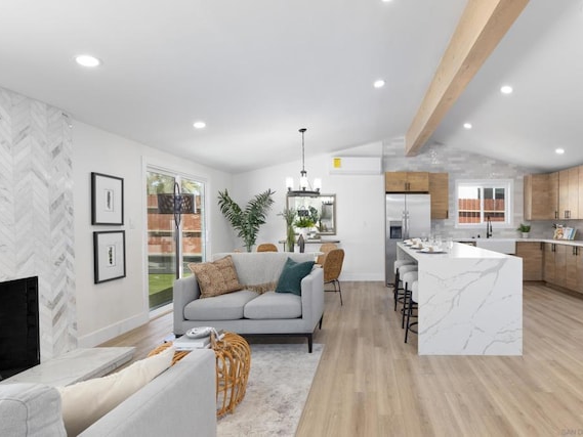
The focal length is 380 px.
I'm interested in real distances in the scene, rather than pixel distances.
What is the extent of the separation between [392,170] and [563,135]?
2946mm

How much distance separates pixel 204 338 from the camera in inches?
98.1

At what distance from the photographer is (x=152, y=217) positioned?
510 centimetres

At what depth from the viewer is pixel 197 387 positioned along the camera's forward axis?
1.51m

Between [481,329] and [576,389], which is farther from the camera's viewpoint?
[481,329]

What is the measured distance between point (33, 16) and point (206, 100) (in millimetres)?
1798

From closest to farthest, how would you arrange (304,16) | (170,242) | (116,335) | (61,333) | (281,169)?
(304,16) → (61,333) → (116,335) → (170,242) → (281,169)

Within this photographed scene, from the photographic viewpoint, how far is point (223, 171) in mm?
7550

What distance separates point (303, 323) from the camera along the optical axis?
3.60m

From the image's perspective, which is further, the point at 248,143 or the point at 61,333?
the point at 248,143

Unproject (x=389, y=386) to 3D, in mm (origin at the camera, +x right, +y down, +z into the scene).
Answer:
(742, 1268, 2896)

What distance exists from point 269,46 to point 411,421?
2.80 m

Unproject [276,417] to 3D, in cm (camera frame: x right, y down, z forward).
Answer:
(-10, 127, 244)

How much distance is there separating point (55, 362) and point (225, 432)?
1.80 metres

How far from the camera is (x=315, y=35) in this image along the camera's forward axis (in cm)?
292

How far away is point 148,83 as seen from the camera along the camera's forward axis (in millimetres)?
3152

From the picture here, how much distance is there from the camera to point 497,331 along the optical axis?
3.53 m

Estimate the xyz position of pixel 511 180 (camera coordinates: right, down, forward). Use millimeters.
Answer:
(4410, -759, 7702)

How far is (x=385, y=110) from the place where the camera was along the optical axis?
5.53 m

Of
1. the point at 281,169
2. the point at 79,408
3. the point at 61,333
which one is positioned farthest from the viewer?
the point at 281,169

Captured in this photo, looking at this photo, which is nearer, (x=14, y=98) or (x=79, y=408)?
(x=79, y=408)

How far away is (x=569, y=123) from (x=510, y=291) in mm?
2940

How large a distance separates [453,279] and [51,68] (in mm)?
3676
